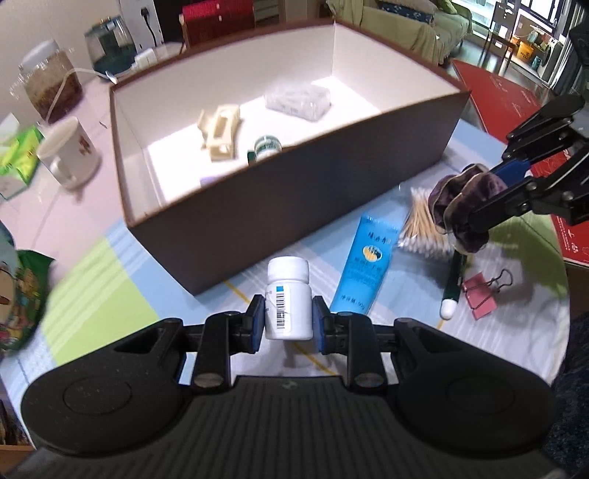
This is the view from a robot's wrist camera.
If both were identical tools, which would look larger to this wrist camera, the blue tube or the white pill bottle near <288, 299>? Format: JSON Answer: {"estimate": "the white pill bottle"}
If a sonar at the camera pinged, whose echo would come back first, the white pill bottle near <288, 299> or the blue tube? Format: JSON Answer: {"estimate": "the white pill bottle"}
